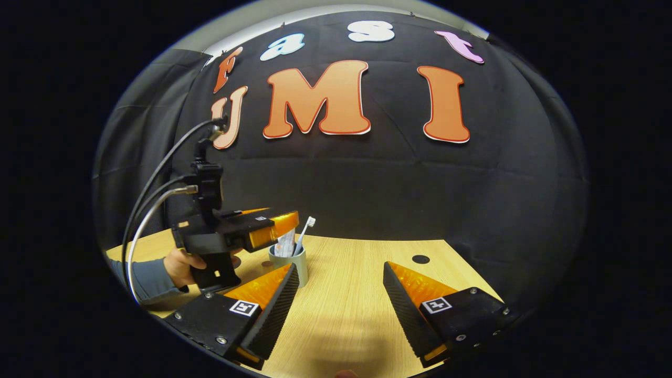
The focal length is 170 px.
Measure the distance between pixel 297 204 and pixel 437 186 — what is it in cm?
45.8

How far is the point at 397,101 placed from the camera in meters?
0.394

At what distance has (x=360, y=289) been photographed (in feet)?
0.928

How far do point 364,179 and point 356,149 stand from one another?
10.0 cm

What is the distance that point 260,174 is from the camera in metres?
0.558

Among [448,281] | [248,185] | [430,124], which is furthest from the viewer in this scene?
[248,185]

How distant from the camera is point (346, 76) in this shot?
0.396 m

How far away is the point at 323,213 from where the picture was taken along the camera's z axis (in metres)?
0.547

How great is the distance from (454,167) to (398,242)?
32.1cm

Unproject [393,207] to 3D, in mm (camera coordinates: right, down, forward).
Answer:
(172, 48, 494)

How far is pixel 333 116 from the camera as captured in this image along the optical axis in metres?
0.446

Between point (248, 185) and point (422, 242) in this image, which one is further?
point (248, 185)

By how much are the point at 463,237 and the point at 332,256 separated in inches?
18.77

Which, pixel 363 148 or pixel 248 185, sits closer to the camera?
pixel 363 148

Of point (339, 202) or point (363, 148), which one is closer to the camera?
point (363, 148)

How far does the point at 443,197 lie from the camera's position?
44.9cm

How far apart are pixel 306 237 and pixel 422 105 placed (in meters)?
0.611

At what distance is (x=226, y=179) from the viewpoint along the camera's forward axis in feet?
2.006

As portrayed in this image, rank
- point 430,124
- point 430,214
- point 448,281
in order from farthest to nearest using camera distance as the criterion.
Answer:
point 430,214
point 430,124
point 448,281

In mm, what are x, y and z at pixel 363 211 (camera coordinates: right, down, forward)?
(80, 66, 518)

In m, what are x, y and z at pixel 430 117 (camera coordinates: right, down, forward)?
(0.270, -0.250, 0.387)

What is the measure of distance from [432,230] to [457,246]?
153mm

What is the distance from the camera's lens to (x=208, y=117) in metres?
0.560
